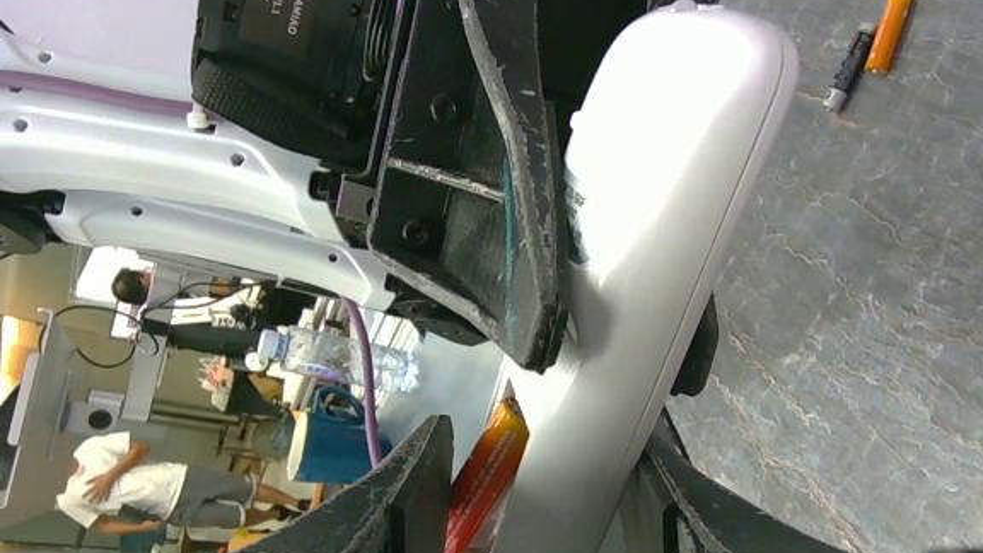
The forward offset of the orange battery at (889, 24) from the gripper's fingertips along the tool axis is 0.232 metres.
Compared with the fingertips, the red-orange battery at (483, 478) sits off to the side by 0.010 metres to the left.
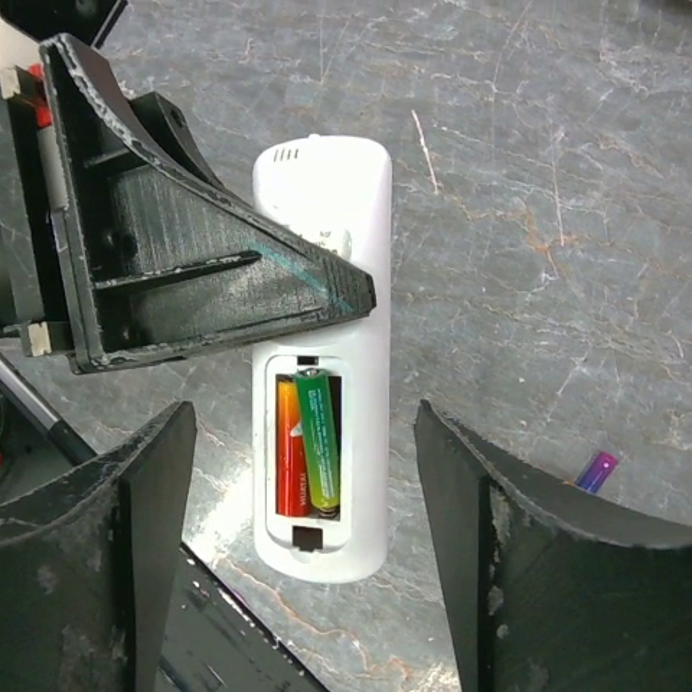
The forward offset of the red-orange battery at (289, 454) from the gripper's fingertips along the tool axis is 0.005 metres.
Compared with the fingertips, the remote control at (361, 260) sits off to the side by 0.018 metres to the right.
